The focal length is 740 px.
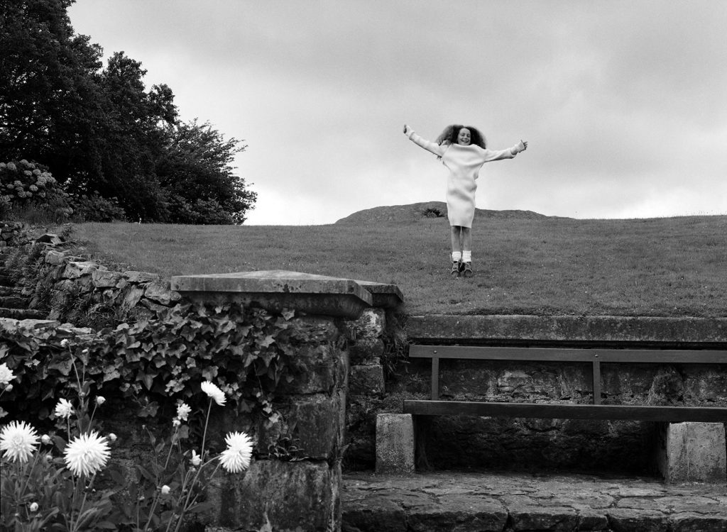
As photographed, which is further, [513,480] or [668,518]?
[513,480]

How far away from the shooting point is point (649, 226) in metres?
15.2

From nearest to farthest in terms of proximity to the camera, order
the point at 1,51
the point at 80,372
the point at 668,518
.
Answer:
the point at 80,372, the point at 668,518, the point at 1,51

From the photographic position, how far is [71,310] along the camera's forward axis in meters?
9.09

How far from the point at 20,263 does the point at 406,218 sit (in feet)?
38.5

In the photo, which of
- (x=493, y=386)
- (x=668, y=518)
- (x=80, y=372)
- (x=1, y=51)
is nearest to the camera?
(x=80, y=372)

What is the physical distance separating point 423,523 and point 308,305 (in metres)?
1.65

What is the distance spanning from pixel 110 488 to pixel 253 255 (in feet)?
27.1

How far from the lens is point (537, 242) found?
42.7 ft

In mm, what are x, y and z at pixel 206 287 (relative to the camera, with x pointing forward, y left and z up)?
(3389, 717, -99)

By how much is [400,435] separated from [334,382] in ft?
7.29

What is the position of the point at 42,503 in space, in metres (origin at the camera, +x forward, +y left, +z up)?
(2.49, 1.07, -0.79)

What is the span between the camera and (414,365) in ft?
21.5

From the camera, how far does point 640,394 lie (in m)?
6.37

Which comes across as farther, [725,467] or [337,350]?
[725,467]

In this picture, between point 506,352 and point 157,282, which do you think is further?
point 157,282

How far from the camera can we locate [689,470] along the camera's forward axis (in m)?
5.43

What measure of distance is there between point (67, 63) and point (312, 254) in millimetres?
14937

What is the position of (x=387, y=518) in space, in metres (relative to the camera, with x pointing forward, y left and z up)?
(4.29, -0.14, -1.46)

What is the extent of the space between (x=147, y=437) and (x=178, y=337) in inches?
17.8

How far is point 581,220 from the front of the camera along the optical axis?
17.1 m

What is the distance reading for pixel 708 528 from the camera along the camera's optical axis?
13.7ft

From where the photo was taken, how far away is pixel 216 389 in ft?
9.02
